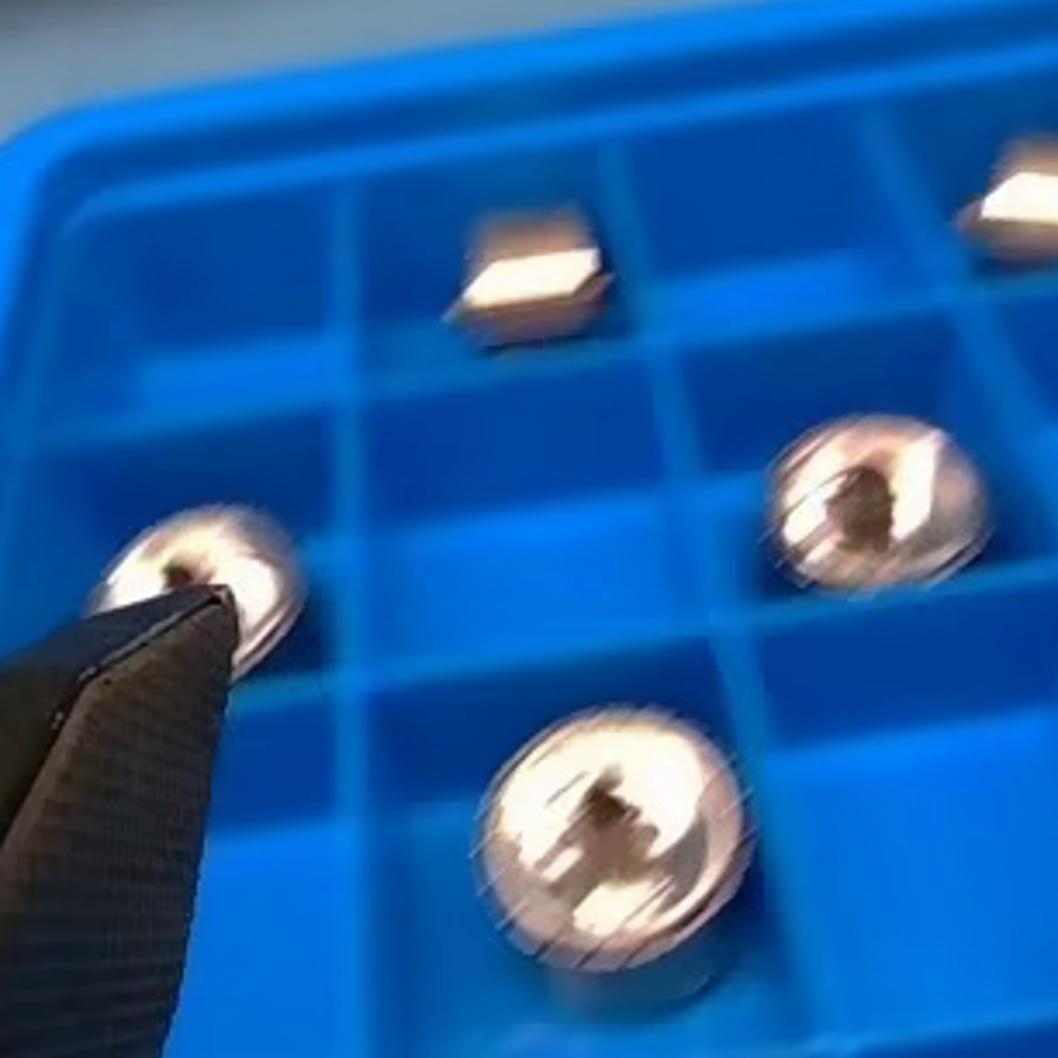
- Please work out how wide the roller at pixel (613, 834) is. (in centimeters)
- About 3.5 centimeters.
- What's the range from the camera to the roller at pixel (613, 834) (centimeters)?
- About 17.7 centimeters.
